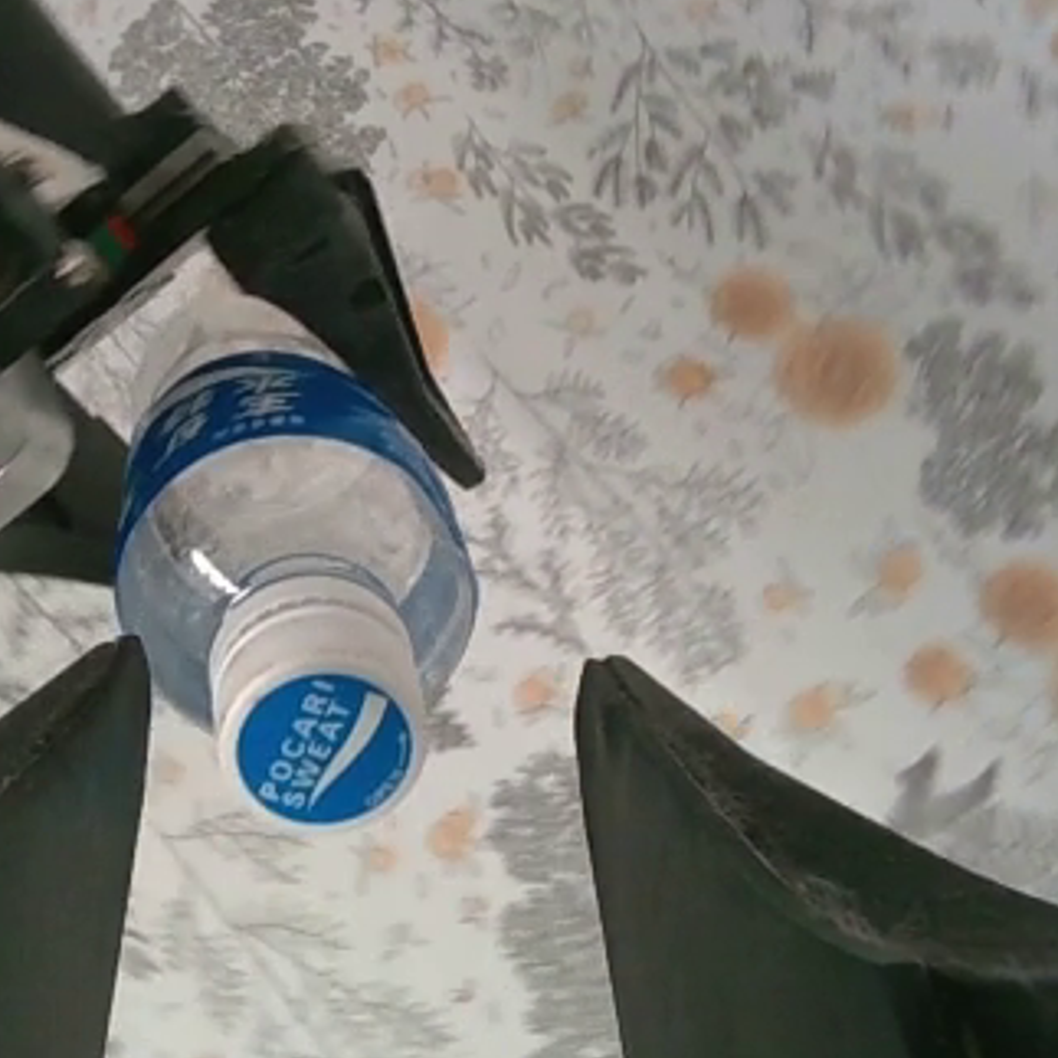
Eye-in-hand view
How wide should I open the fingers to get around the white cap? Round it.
3 centimeters
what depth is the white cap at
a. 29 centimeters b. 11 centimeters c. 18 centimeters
c.
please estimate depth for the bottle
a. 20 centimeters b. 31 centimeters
a.
